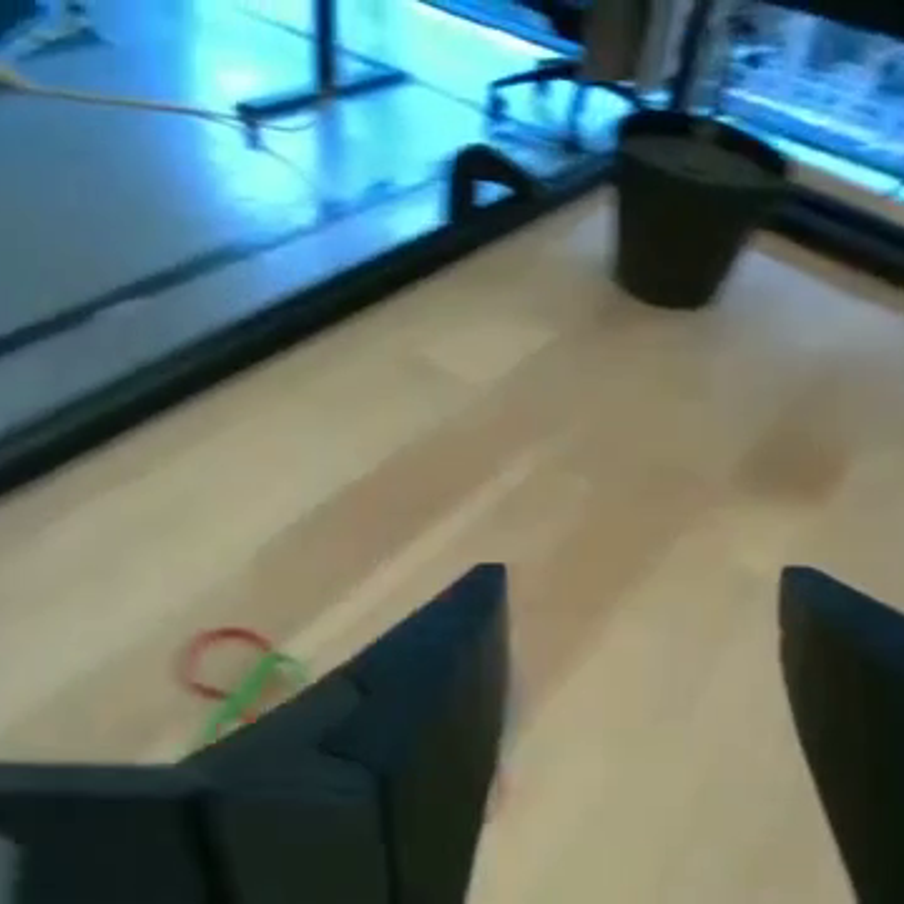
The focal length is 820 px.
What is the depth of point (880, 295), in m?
0.636
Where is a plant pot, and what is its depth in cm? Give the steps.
Location: (701, 174)
Edges: (697, 308), (701, 120)
Size in the image = √((701 - 697)² + (308 - 120)²) = 188 px
Actual size ≈ 12.4 cm
Depth = focal length × actual size / size in the image = 820 × 12.4 / 188 = 54.1 cm
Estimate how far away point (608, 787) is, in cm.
30.7
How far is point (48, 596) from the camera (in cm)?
32.7
